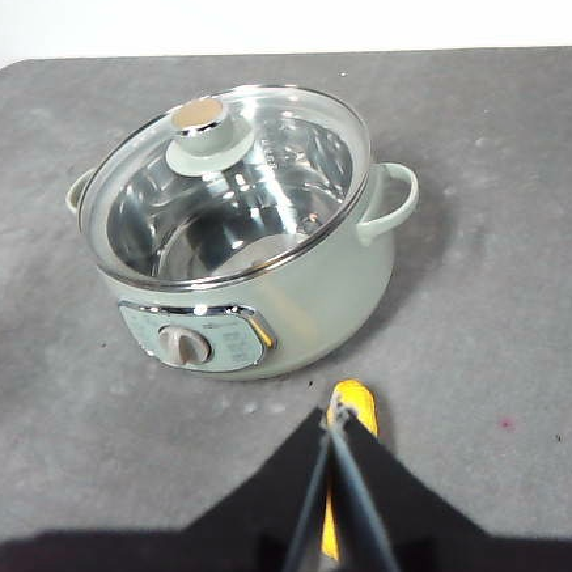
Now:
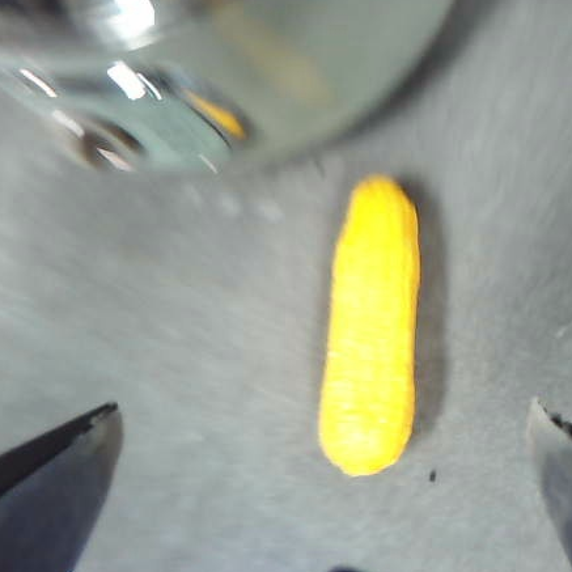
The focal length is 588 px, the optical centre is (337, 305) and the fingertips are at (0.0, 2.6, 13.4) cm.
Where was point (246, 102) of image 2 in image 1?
[276, 325]
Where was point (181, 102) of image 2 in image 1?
[243, 320]
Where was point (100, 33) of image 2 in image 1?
[198, 283]
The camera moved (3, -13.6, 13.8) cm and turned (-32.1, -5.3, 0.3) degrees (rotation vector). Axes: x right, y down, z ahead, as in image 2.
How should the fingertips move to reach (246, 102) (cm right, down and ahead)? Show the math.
Match in image 1: (276, 325)
Lens distortion: small
Without the rotation = (276, 325) rotated by (32.1, 5.3, -0.3) degrees = (326, -36)
Parallax in y = -36 − 102 = -138 px
Pixels from centre = -36 − 305 = -341 px
Depth = (focal length × move down − pixels from centre × move ahead) / parallax = (588 × (-13.6) − (-341) × 13.8) / (-138) = (-7996.8 − (-4705.8)) / (-138) = -3291 / (-138) = 23.8 cm
Right of the camera = (x − centre x) × depth / focal length = (246 − 337) × 23.8 / 588 = -3.7 cm
Down from the camera = (y − centre y) × depth / focal length = (102 − 305) × 23.8 / 588 = -8.2 cm
Offset = (right, down, depth) − fingertips = (-3.7, -8.2, 23.8) − (0.0, 2.6, 13.4) = (-3.7, -10.8, 10.4) cm
Between the fingers? no
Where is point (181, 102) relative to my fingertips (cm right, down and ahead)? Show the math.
Match in image 1: (243, 320)
Lens distortion: small
Without the rotation = (243, 320) rotated by (32.1, 5.3, -0.3) degrees = (288, -41)
Parallax in y = -41 − 102 = -143 px
Pixels from centre = -41 − 305 = -346 px
Depth = (focal length × move down − pixels from centre × move ahead) / parallax = (588 × (-13.6) − (-346) × 13.8) / (-143) = (-7996.8 − (-4774.8)) / (-143) = -3222 / (-143) = 22.5 cm
Right of the camera = (x − centre x) × depth / focal length = (181 − 337) × 22.5 / 588 = -6.0 cm
Down from the camera = (y − centre y) × depth / focal length = (102 − 305) × 22.5 / 588 = -7.8 cm
Offset = (right, down, depth) − fingertips = (-6.0, -7.8, 22.5) − (0.0, 2.6, 13.4) = (-6.0, -10.4, 9.1) cm
Between the fingers? no
